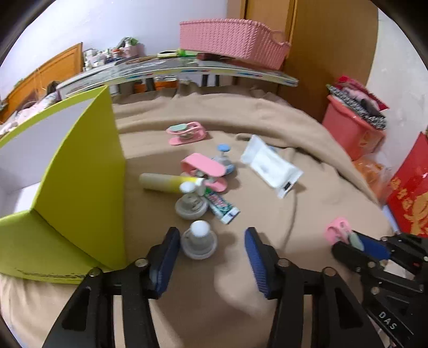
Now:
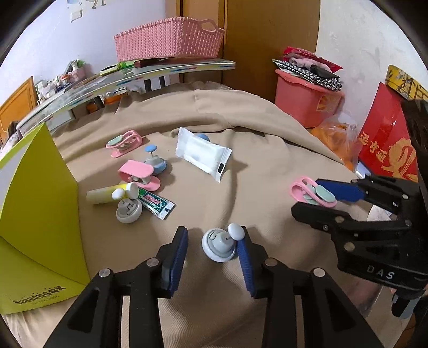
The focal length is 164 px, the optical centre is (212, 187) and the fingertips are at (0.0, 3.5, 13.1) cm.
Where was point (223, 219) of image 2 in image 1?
[285, 237]
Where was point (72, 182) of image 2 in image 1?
[121, 157]
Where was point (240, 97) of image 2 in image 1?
[302, 117]
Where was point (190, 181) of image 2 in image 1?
[254, 191]
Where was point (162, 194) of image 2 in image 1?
[226, 197]
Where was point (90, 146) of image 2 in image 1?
[145, 125]
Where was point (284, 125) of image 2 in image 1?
[339, 156]
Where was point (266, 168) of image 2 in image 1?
[321, 195]
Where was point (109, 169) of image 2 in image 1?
[165, 155]
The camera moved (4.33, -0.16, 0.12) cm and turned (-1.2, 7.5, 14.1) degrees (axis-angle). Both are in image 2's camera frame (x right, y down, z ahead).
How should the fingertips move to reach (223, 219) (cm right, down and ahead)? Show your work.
Match in image 1: (285, 237)
Lens distortion: too large to triangulate
Depth ≈ 13.5 cm
Right of the camera = (x - centre x) * depth / focal length = (223 - 212) * 13.5 / 164 = 0.9 cm
Down from the camera = (y - centre y) * depth / focal length = (219 - 187) * 13.5 / 164 = 2.6 cm
From the fingertips = (right, down, depth) - fingertips = (0.9, 2.6, 13.5) - (0.0, 3.5, 13.1) = (0.9, -0.9, 0.4) cm
Between the fingers? maybe
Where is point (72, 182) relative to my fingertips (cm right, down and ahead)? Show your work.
Match in image 1: (121, 157)
Lens distortion: too large to triangulate
Depth ≈ 14.6 cm
Right of the camera ≈ -17.2 cm
Down from the camera ≈ -0.7 cm
From the fingertips = (right, down, depth) - fingertips = (-17.2, -0.7, 14.6) - (0.0, 3.5, 13.1) = (-17.2, -4.2, 1.5) cm
Between the fingers? no
